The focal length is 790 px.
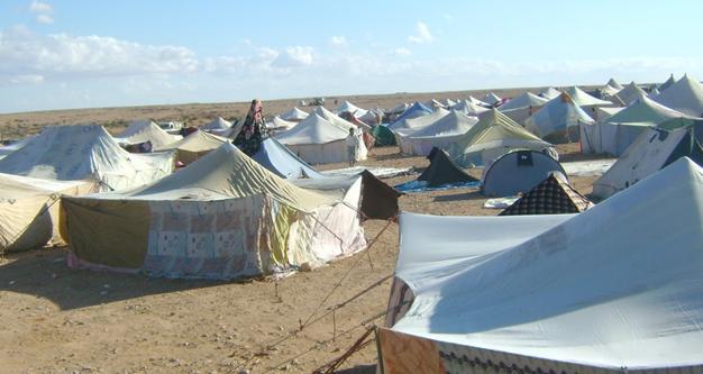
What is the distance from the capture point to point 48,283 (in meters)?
14.0

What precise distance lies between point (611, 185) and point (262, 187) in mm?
10167

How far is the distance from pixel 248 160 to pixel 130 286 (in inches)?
134

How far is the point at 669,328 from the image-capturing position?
535 cm

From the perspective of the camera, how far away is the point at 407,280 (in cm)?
777

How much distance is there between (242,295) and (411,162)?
21.0 meters

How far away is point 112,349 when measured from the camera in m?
10.4

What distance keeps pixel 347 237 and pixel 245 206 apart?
8.34 feet

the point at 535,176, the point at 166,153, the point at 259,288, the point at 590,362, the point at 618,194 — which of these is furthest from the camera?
the point at 166,153

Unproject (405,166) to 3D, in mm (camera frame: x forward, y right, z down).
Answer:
(31219, 2160, -802)

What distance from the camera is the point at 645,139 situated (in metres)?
20.2

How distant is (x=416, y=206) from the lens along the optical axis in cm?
2092

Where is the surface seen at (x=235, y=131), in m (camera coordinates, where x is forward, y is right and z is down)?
(36.56, -5.40, -2.56)

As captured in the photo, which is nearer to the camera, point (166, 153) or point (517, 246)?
point (517, 246)

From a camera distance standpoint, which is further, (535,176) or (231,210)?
(535,176)

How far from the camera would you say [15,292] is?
13500 mm

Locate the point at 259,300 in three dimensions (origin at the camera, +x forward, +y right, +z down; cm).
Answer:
(1233, -143, 178)

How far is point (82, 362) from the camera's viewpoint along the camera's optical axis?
997cm

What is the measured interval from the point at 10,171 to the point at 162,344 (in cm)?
1451

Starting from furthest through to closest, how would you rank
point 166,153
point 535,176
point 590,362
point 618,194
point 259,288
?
point 166,153 → point 535,176 → point 259,288 → point 618,194 → point 590,362

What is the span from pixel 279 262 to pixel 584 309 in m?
8.53

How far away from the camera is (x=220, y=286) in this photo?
43.5 ft

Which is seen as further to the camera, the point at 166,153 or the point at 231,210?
the point at 166,153
